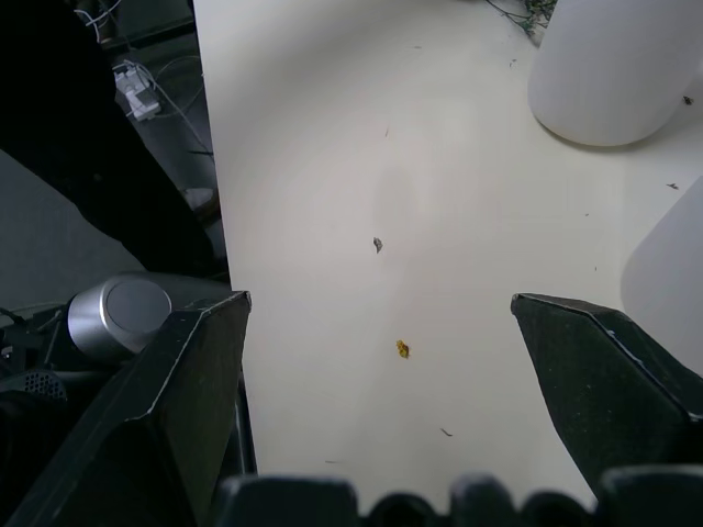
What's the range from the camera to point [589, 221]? It's about 233 mm away.
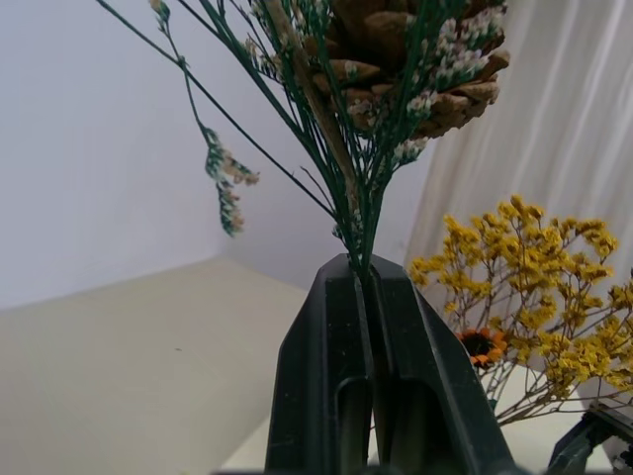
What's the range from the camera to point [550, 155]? It's about 1150 mm away.
